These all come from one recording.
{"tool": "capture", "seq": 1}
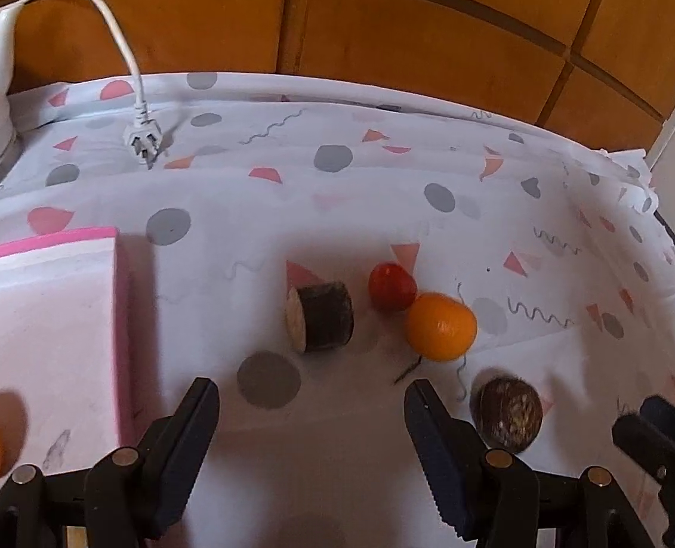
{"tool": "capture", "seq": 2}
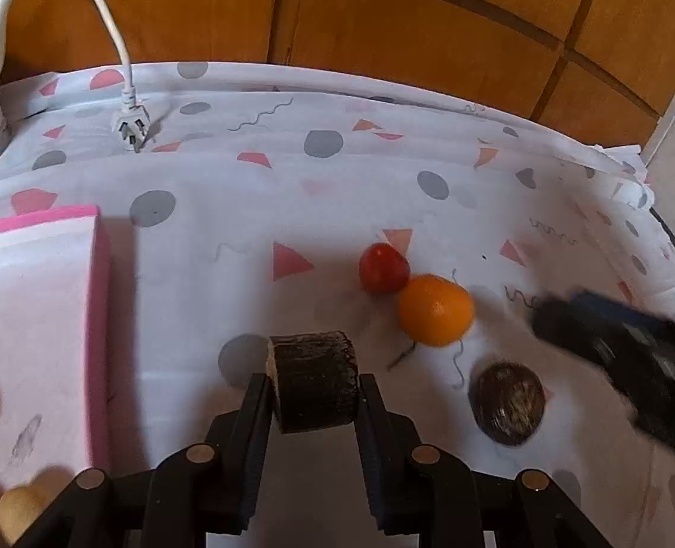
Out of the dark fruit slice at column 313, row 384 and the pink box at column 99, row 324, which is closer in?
The dark fruit slice

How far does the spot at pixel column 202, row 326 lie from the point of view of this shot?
Around 6.4 inches

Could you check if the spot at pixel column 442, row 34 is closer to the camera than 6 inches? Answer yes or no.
No

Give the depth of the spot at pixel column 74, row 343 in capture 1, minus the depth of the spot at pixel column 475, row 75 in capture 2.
-9.7 inches

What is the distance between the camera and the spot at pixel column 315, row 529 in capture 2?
Around 4.6 inches

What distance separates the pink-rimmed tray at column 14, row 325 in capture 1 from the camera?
Around 5.7 inches

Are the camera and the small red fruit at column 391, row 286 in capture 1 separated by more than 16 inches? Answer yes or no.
No

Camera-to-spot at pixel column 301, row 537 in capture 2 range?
Around 4.5 inches

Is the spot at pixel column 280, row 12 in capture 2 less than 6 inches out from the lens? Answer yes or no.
No

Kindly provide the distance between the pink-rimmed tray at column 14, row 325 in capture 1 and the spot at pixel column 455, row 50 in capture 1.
Around 19.2 inches

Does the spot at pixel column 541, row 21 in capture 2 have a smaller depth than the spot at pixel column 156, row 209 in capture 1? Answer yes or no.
No

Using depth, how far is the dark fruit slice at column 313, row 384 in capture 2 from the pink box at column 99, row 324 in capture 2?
Around 3.9 inches

